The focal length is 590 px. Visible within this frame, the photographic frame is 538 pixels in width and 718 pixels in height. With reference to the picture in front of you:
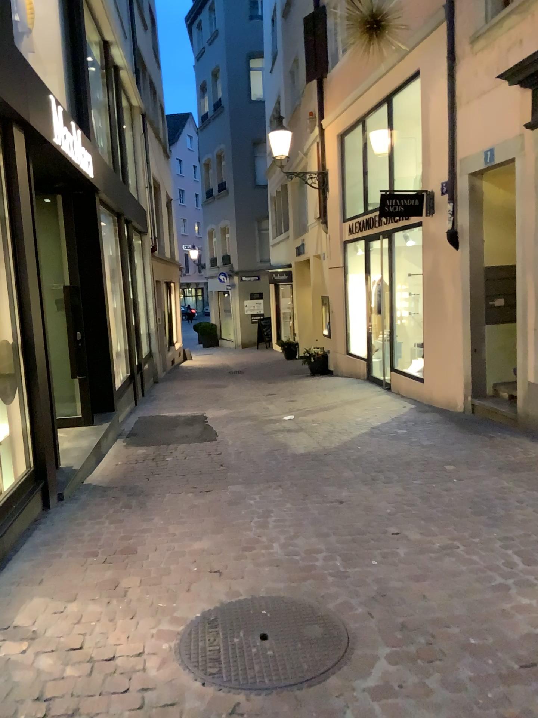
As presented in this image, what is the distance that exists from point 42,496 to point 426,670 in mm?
2842

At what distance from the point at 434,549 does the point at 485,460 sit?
194 cm

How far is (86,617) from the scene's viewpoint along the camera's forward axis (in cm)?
261

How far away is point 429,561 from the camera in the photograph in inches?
121

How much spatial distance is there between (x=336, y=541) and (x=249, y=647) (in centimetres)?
114

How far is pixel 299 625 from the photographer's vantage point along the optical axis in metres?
2.47

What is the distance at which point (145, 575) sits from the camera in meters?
3.01

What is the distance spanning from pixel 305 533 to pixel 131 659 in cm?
146

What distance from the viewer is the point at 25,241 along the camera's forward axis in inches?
157

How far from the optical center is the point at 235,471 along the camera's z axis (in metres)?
4.97

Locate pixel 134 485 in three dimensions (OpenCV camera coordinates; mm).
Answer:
(-1027, 1032, 4562)

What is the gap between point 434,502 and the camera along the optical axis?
3.97m

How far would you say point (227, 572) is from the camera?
3.02m

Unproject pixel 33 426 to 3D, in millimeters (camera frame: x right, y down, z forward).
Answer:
(-1615, 518, 4082)

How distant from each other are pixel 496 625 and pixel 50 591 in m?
2.03

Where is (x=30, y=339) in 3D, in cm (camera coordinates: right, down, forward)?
(-162, -8, 403)

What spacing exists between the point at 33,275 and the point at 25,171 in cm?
69

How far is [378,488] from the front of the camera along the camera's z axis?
435 centimetres
